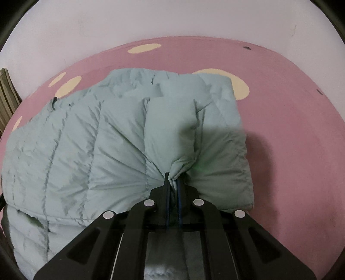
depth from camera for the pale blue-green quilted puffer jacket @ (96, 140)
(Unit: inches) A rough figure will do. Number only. 5
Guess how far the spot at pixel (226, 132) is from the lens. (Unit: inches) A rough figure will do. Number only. 5
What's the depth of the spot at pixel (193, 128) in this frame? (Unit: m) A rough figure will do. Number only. 0.13
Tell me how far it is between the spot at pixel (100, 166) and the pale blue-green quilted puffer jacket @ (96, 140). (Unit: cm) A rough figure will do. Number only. 3
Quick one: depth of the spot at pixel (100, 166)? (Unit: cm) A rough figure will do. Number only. 11
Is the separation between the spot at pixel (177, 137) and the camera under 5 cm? nope
